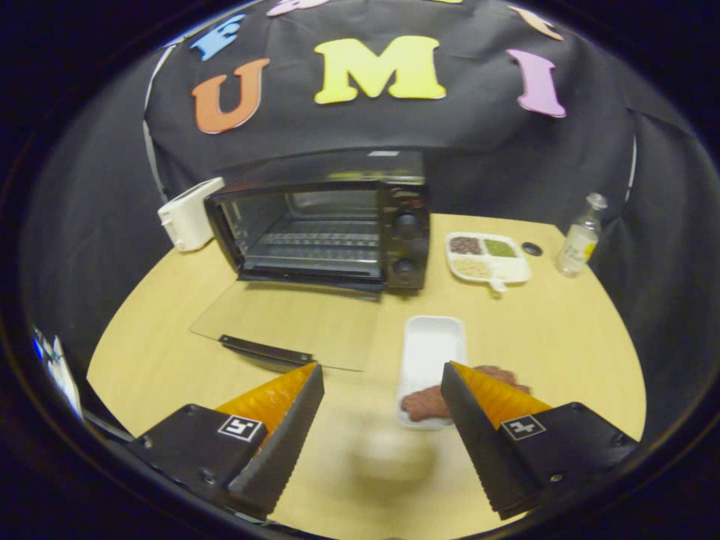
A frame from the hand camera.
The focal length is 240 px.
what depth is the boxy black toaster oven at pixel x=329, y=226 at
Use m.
Approx. 0.496 meters.
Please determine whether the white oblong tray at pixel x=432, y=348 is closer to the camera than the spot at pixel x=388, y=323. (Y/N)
Y.
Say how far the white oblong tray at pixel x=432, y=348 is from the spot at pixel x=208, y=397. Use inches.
Approx. 12.6 inches.
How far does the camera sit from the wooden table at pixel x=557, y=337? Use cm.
Approx. 26.0 centimeters.
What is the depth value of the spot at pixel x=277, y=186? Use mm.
Approx. 290 millimeters.
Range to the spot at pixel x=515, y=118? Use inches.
Approx. 16.8 inches.
